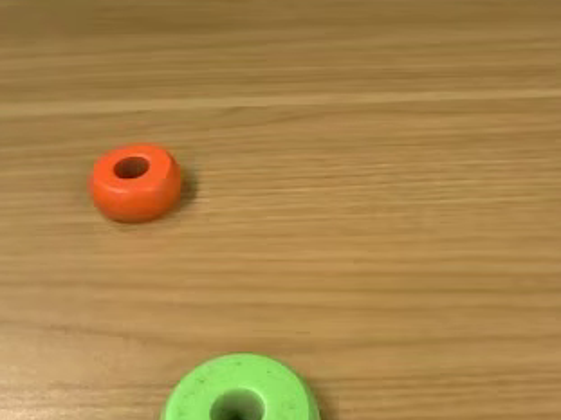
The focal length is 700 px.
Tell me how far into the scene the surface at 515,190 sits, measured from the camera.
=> Around 34.0 centimeters
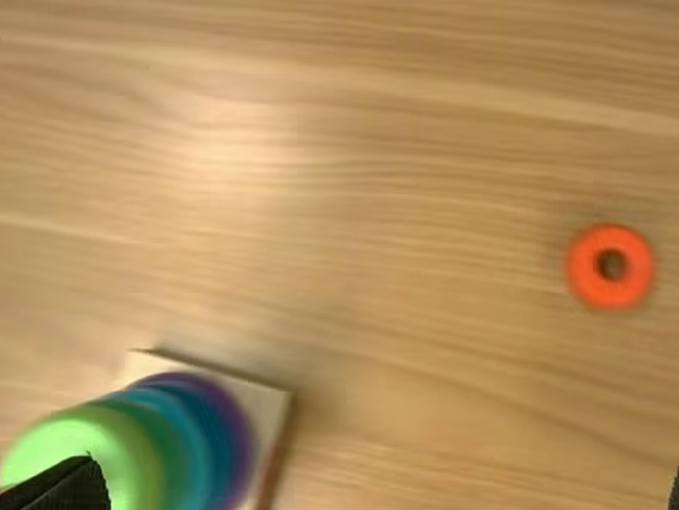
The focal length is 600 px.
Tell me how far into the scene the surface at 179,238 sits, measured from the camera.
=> Around 33.9 centimeters
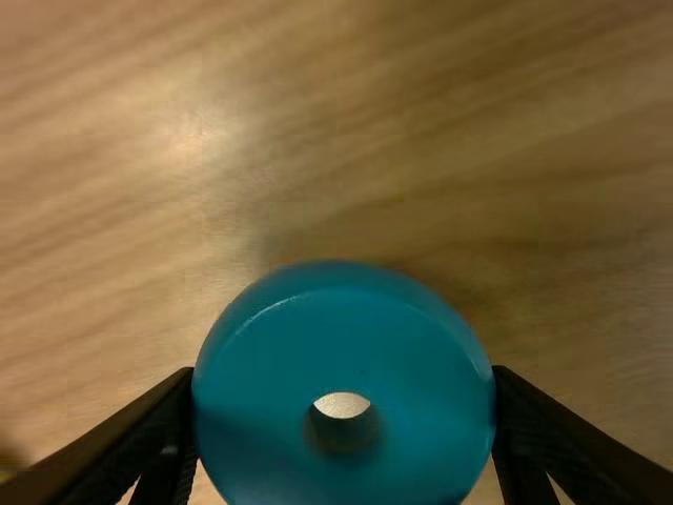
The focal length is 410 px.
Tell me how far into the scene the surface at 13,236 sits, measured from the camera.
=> Around 12.3 centimeters
